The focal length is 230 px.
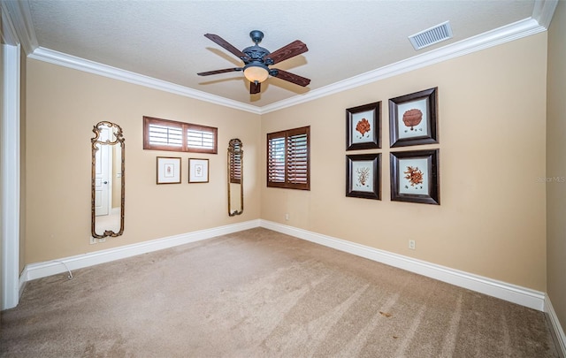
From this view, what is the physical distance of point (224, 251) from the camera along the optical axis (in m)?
3.75

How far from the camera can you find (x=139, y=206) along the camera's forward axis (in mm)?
3625

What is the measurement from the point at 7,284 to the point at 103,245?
114cm

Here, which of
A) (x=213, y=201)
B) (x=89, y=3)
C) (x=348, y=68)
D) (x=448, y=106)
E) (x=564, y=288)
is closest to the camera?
(x=564, y=288)

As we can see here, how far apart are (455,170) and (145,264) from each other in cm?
413

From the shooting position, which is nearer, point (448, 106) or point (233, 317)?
point (233, 317)

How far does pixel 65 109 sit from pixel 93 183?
1.00 meters

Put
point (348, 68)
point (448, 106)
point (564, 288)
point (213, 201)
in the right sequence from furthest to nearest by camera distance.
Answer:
point (213, 201)
point (348, 68)
point (448, 106)
point (564, 288)

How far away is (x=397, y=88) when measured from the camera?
3.19 metres

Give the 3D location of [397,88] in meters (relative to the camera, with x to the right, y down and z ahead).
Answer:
(1.56, -1.23, 3.19)

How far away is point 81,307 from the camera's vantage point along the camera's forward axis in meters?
2.22

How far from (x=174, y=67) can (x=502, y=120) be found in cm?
397

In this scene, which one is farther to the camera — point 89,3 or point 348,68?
point 348,68

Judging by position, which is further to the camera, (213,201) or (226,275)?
(213,201)

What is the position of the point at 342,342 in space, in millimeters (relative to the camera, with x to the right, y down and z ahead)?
(458, 1254, 1792)

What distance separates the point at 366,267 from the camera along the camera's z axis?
317 cm

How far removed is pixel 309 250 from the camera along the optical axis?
12.5 ft

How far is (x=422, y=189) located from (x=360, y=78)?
1.85 m

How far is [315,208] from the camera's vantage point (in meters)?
4.25

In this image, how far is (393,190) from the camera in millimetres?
3176

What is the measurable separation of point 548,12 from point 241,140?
14.4 ft

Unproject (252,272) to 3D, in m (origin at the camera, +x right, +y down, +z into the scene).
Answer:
(-0.39, 1.20, 3.00)

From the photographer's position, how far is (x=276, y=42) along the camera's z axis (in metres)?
2.60
